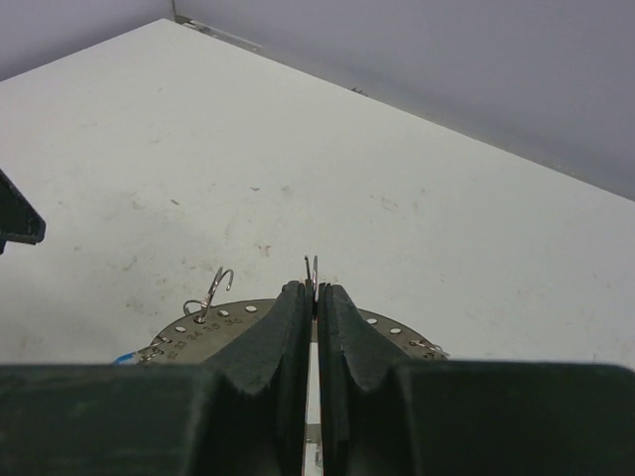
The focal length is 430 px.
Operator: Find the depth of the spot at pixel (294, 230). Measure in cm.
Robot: Estimated at 47.3 centimetres.
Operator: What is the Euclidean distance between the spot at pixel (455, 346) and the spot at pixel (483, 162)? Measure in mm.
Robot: ~301 millimetres
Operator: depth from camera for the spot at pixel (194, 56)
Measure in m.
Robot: I'd say 0.744 metres.
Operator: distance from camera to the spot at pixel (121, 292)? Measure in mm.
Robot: Roughly 404 millimetres.
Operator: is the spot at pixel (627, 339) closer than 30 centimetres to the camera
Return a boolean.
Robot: False
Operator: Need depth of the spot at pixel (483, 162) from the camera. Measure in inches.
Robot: 23.1 inches from the camera.
